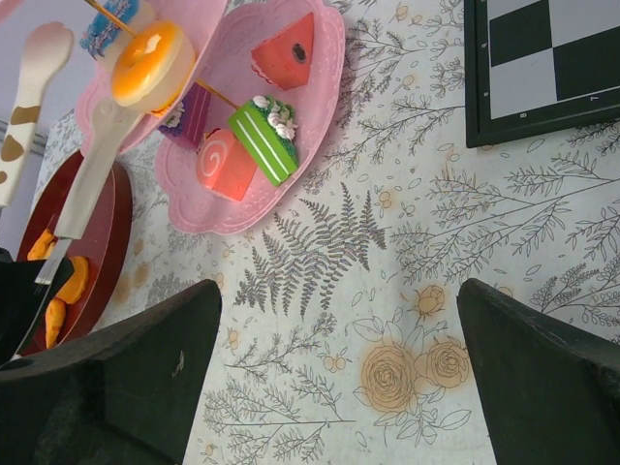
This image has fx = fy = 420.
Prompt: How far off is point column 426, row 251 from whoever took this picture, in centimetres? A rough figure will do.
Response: 27 cm

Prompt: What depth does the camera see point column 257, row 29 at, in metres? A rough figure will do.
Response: 0.45 m

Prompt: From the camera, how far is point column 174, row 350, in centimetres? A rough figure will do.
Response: 11 cm

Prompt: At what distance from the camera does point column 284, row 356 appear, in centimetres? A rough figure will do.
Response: 32 cm

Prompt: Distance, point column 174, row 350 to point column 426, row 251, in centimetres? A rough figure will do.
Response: 19 cm

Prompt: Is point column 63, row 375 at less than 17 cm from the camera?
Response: yes

